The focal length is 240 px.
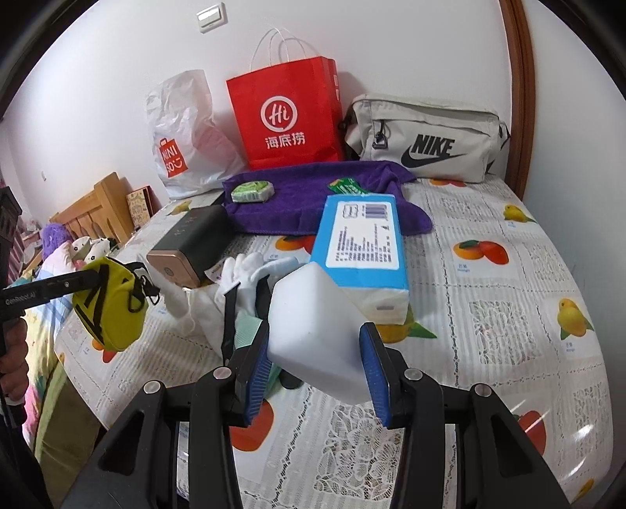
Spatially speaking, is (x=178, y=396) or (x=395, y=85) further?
(x=395, y=85)

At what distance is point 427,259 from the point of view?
0.277 m

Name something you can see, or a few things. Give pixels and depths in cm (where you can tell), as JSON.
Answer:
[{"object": "grey Nike pouch", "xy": [426, 141], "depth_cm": 39.9}, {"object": "yellow pouch", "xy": [114, 305], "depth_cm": 13.8}, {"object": "blue tissue pack", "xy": [363, 243], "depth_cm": 22.4}, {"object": "table", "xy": [547, 352]}, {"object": "white sponge block", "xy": [316, 325], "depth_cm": 9.3}, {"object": "purple towel", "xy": [309, 196], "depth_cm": 43.4}]

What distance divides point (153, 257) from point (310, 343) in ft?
0.948

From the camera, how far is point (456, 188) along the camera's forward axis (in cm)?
41.1

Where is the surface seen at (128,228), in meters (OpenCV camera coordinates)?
(-0.847, -0.172, 0.824)

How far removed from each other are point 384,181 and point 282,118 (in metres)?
0.270

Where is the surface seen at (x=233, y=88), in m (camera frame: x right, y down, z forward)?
(-0.192, -0.404, 0.414)

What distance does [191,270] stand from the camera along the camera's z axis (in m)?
0.280

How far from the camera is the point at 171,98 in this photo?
37.2cm

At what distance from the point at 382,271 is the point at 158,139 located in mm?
605

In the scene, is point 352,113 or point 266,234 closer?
point 266,234

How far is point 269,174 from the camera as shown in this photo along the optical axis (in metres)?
0.500

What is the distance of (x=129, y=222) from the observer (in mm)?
824

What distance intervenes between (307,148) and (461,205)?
1.117 feet

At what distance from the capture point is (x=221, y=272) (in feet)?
1.005

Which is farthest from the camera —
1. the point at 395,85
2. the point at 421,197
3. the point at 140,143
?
the point at 140,143

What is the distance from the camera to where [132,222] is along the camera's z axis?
83.6 cm
